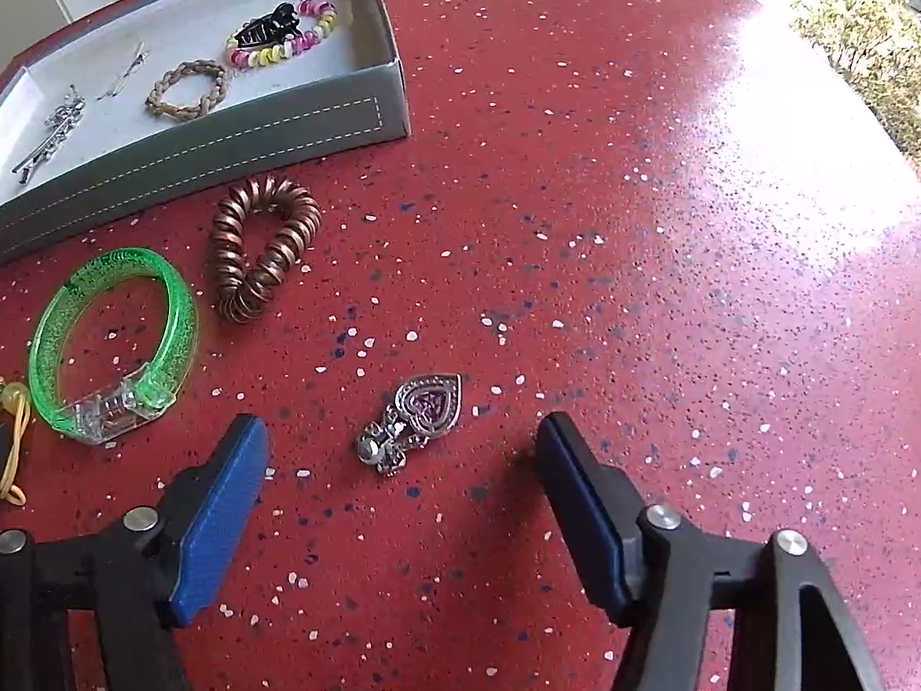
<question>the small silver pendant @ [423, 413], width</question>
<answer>Side to side, the width of the small silver pendant @ [423, 413] is about 1.5 centimeters.</answer>
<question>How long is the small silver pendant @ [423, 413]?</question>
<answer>Measured end to end, the small silver pendant @ [423, 413] is approximately 3.5 centimeters.</answer>
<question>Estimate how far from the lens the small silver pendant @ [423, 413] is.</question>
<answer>Seen from the camera, the small silver pendant @ [423, 413] lies at a depth of 12.9 centimeters.</answer>
